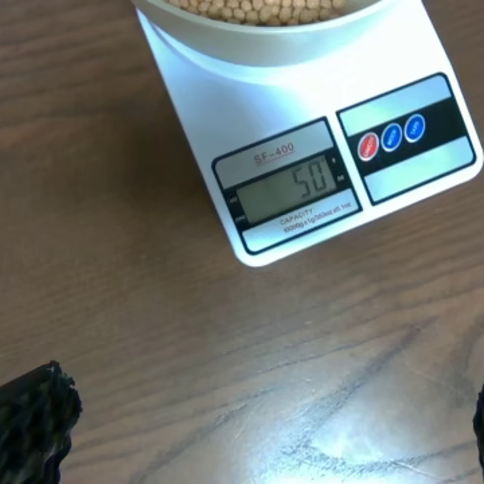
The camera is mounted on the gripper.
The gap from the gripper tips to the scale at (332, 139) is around 17.0cm.
